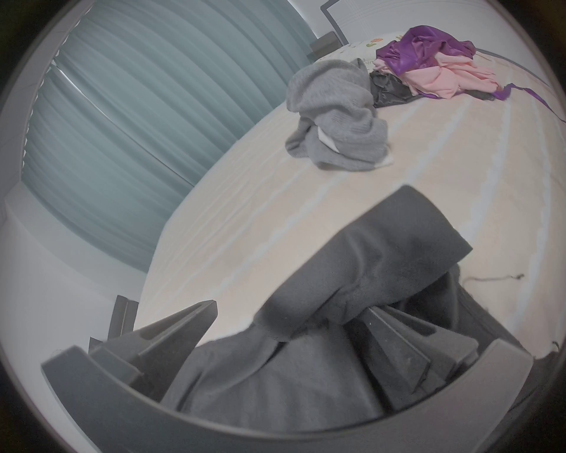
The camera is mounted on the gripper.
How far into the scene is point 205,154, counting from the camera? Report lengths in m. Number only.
1.146
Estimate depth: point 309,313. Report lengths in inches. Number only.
3.6
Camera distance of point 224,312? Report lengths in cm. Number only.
18.6
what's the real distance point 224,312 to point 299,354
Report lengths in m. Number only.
0.124
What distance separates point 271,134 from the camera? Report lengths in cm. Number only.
47.1
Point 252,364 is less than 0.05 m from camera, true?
No.
